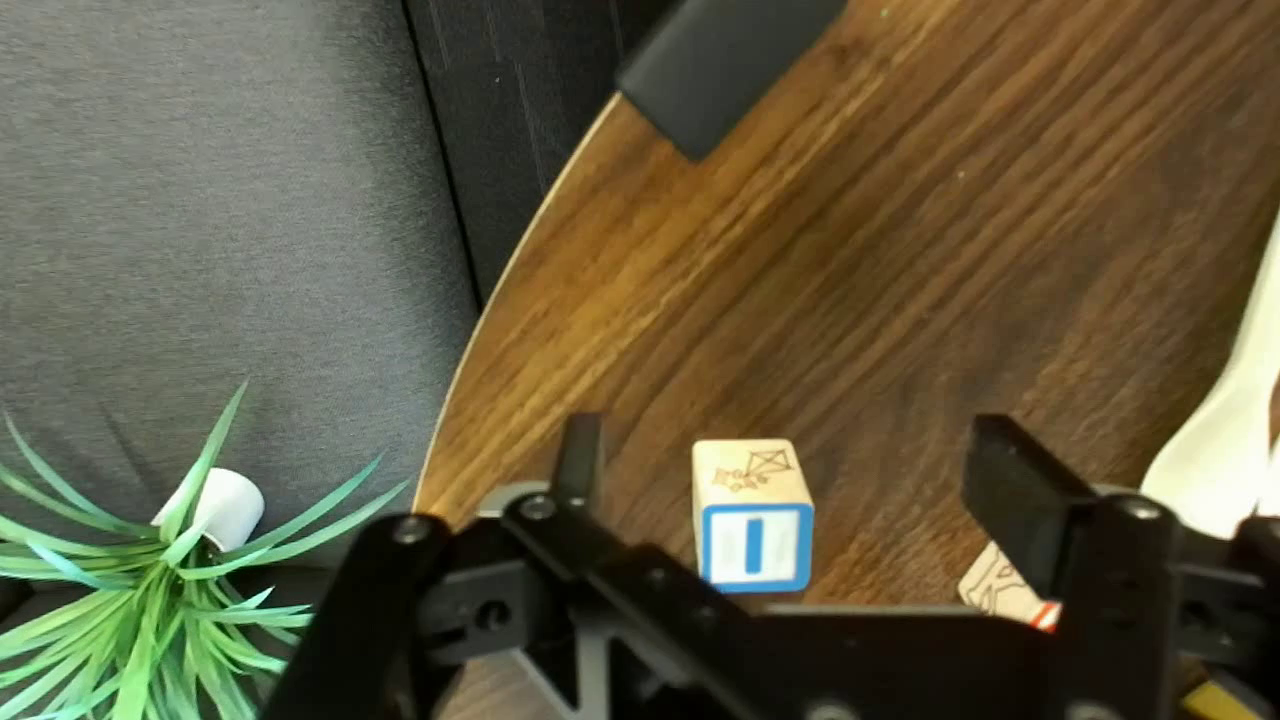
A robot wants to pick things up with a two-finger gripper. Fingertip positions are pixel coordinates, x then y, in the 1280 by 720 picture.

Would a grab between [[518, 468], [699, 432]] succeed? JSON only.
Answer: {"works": false, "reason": "finger_hits_object"}

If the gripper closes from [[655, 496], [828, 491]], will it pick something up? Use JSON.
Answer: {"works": true}

